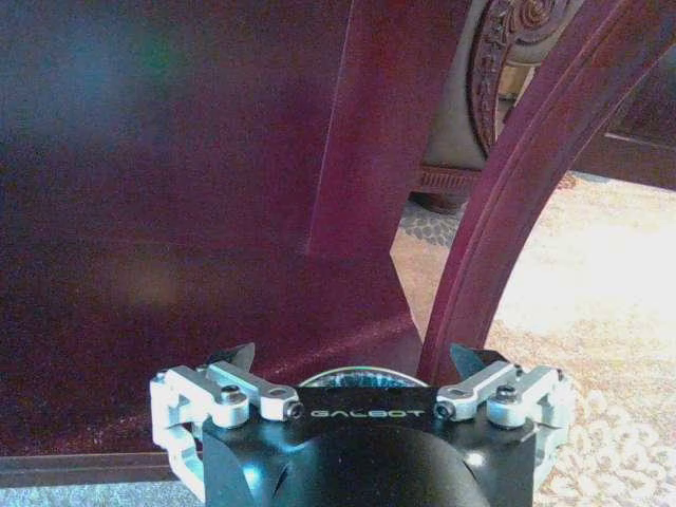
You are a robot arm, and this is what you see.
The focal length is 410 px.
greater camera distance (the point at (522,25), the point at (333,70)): The point at (522,25)
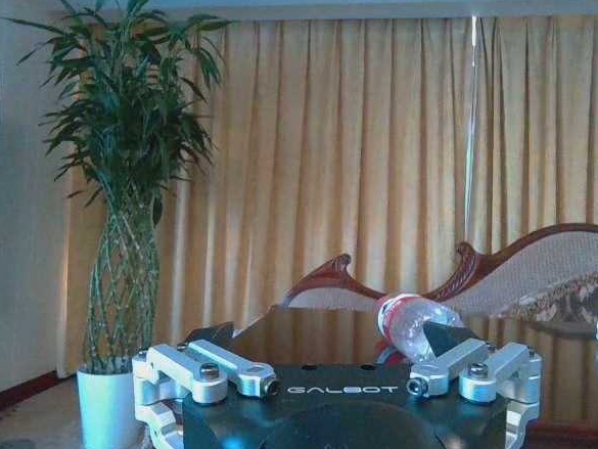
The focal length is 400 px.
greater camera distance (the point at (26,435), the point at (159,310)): The point at (159,310)
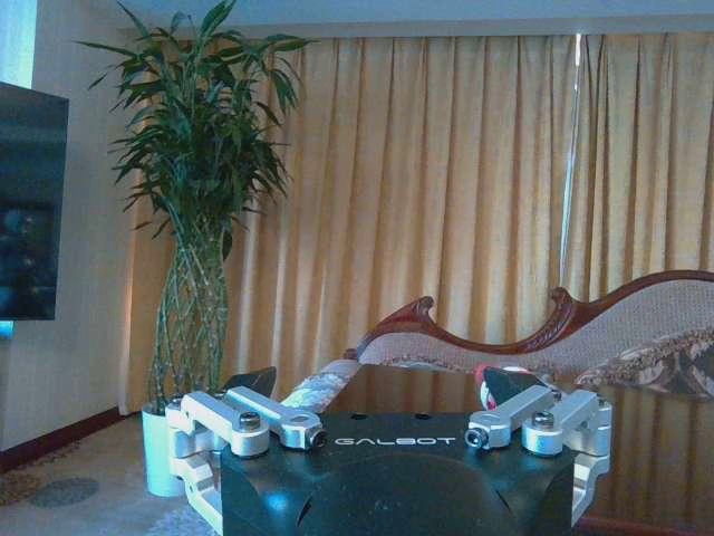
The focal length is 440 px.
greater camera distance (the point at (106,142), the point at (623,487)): The point at (106,142)
